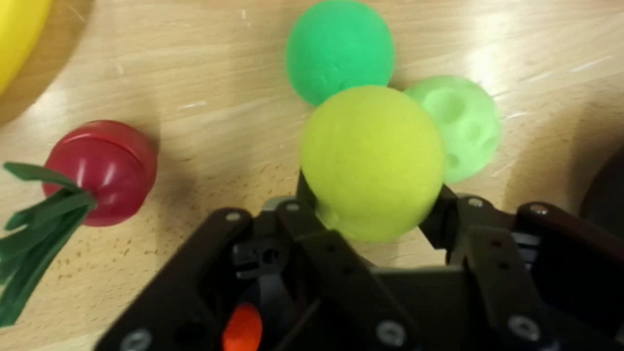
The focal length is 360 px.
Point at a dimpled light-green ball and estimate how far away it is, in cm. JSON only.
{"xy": [460, 127], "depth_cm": 18.8}
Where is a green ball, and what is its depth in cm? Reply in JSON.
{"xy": [340, 51], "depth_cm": 17.5}
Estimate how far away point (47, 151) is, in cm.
21.7
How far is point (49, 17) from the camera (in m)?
0.20
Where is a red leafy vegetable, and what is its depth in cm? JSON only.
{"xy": [105, 171], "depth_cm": 17.5}
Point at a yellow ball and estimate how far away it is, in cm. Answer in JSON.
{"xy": [372, 156], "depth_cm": 12.9}
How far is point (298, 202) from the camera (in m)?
0.13
